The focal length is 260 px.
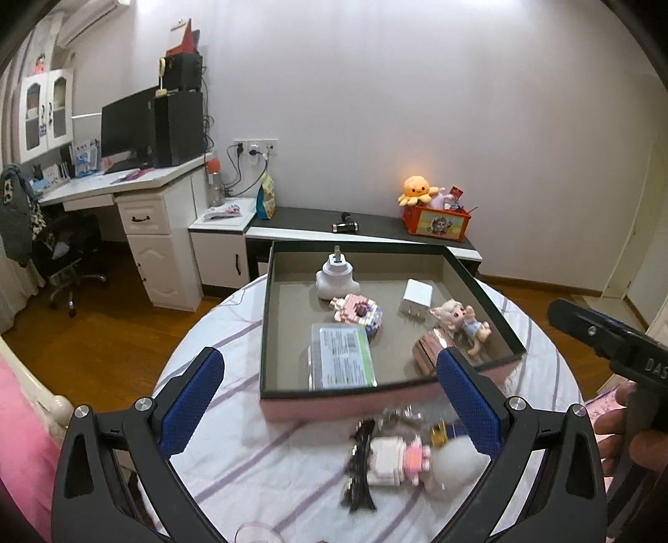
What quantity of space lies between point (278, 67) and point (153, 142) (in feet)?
2.364

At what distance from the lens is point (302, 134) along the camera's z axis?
1.200m

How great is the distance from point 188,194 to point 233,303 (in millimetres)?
1001

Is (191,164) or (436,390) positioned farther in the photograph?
(191,164)

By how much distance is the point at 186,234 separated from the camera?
1.104 metres

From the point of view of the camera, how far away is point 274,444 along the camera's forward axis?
18.8 centimetres

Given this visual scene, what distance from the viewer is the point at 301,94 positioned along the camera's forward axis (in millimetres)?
1071

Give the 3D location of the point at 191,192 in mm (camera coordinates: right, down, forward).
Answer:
(-663, -401, 1082)

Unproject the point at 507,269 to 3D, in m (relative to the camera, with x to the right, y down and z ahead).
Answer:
(1.351, -0.042, 1.591)

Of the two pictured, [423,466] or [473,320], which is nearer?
[423,466]

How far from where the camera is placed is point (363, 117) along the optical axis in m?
1.135

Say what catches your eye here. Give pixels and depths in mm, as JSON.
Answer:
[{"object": "round desk", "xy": [216, 418], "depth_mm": 199}]

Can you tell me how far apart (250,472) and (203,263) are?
1.237 m

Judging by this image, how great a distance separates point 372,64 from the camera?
0.958m

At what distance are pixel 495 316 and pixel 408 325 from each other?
0.119 metres

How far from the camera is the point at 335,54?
36.94 inches

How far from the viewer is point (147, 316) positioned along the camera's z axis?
45.79 inches

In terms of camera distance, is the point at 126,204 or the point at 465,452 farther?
the point at 126,204
